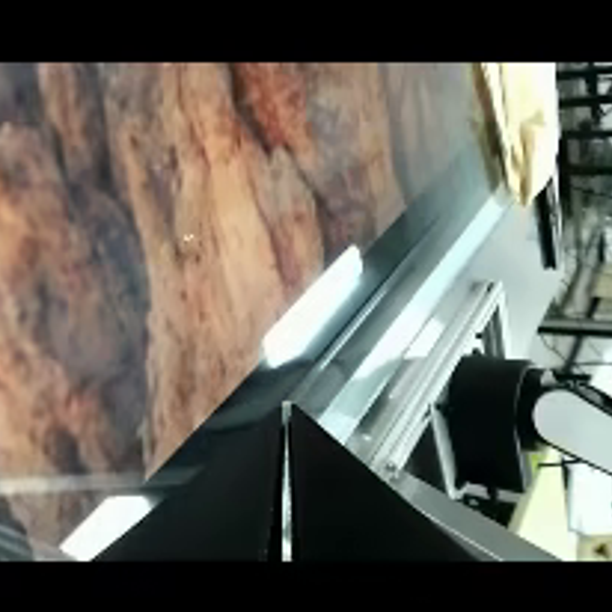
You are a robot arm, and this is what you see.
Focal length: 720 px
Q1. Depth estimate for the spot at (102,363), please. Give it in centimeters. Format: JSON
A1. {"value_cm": 38.3}

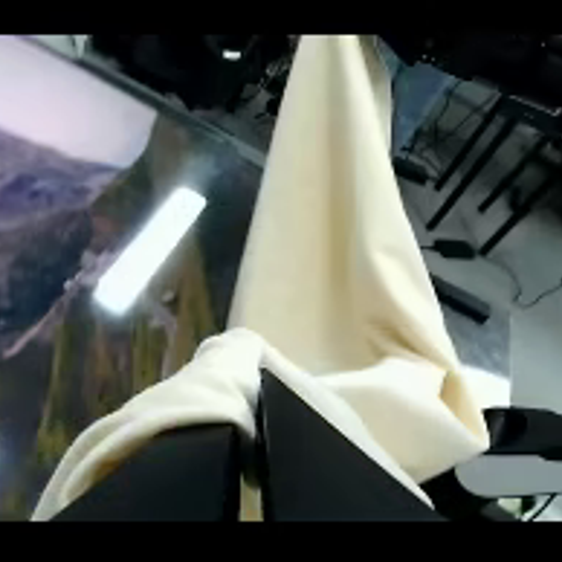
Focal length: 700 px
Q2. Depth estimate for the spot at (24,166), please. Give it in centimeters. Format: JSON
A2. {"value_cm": 91.9}

